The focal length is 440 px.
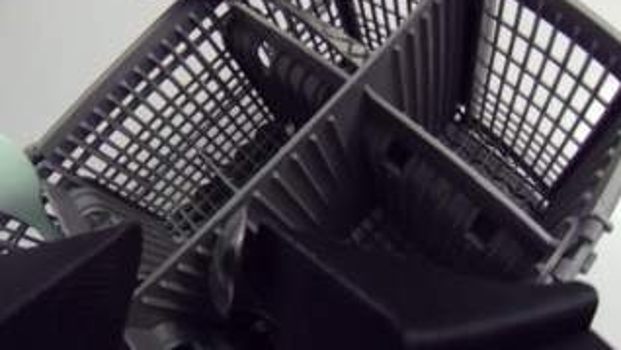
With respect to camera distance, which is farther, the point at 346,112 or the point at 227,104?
the point at 227,104

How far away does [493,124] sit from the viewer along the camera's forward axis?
194 mm

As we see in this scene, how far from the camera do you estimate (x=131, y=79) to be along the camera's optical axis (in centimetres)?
14.9

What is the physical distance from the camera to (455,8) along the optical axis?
14.0cm

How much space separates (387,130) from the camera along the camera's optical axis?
0.136 m

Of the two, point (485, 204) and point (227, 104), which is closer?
point (485, 204)

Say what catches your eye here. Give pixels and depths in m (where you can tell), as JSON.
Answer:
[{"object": "utensil", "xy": [229, 257]}, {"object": "mint-green handle", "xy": [10, 178], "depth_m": 0.131}]

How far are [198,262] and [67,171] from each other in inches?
2.85

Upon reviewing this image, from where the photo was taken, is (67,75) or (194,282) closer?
(194,282)

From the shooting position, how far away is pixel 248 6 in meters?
0.157

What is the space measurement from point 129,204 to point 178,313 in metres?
0.073

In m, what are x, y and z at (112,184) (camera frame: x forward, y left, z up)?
(0.174, 0.083, -0.005)

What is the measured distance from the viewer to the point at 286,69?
0.157 meters

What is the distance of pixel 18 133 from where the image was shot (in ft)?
1.023

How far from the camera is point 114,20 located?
0.328 meters

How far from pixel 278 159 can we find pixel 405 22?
0.181 feet

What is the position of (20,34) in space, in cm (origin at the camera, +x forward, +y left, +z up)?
(36.1, 29.0, 14.1)

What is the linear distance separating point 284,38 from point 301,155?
47 mm
